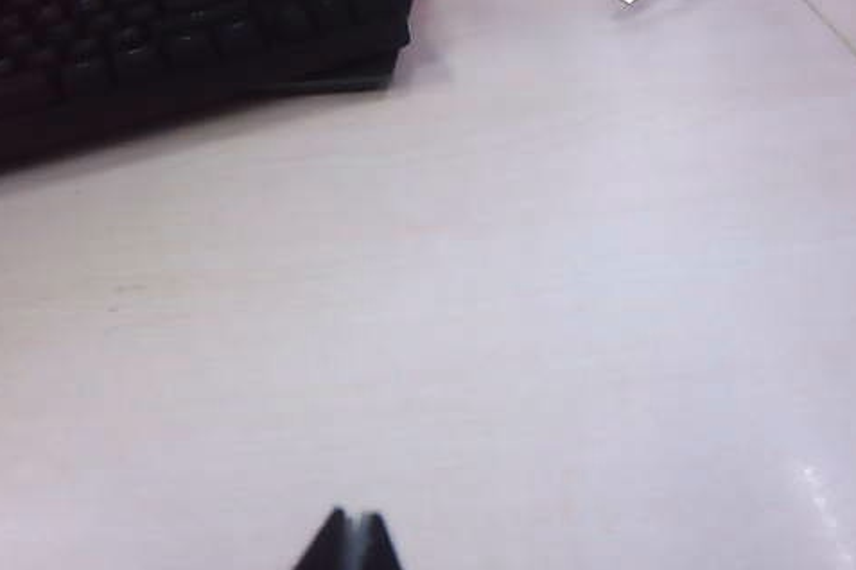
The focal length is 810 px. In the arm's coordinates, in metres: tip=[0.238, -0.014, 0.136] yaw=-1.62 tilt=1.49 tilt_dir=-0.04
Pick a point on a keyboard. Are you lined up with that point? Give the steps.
Keyboard: at (47, 52)
Where the gripper would land if lowered straight down: below the picture
Error right in the picture ≈ -0.181 m
Error up in the picture ≈ 0.293 m
Picture right, in the arm's axes = (cos(yaw), sin(yaw)) = (cos(-1.62), sin(-1.62)) = (-0.049, -0.999)
Picture up, in the arm's axes = (-sin(yaw), cos(yaw)) = (0.999, -0.049)
Move = error right * picture right + error up * picture up = -0.181 * (-0.049, -0.999) + 0.293 * (0.999, -0.049) = (0.302, 0.166) m
Target = tip + move = (0.238, -0.014) + (0.302, 0.166) = (0.540, 0.152) m
Distance to move = sqrt(0.302^2 + 0.166^2) = 0.345 m
Lined up (within 0.02 m)? 0.345 >= 0.02, so no
